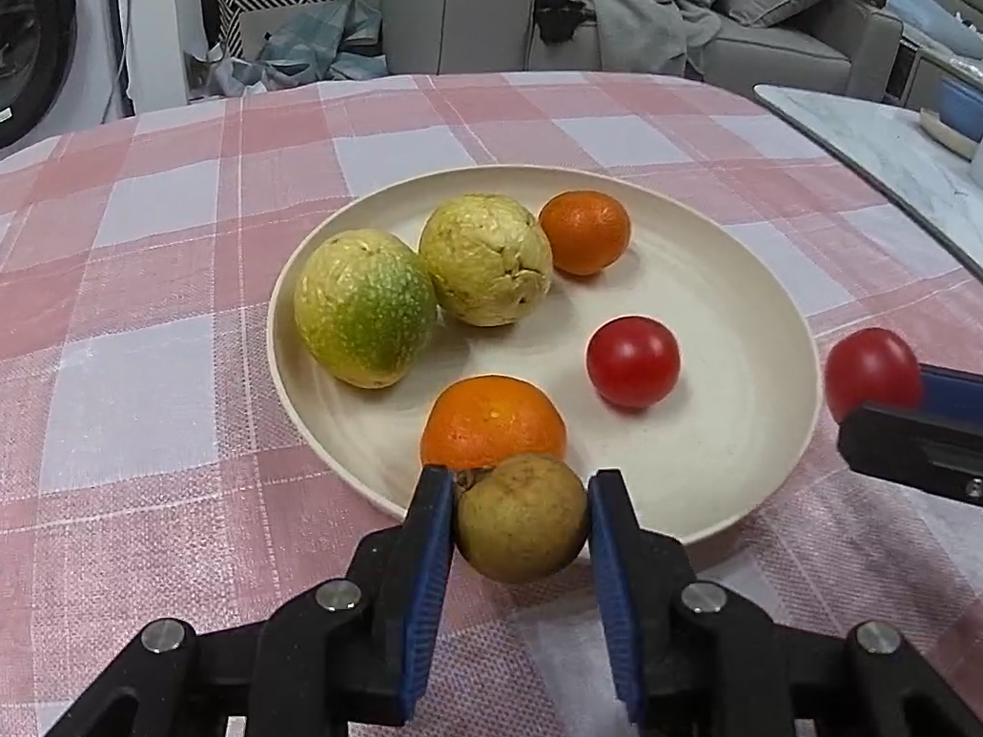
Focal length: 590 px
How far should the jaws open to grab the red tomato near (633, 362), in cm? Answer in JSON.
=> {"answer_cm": 3.1}
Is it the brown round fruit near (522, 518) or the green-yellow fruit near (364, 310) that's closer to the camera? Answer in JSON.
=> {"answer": "brown round fruit"}
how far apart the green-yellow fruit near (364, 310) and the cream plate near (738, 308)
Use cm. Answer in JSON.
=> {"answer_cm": 15.4}
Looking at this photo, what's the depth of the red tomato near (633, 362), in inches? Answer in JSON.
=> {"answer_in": 7.3}
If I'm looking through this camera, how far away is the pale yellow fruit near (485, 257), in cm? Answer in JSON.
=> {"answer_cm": 19.1}
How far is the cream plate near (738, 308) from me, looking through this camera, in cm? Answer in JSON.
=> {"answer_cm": 23.7}
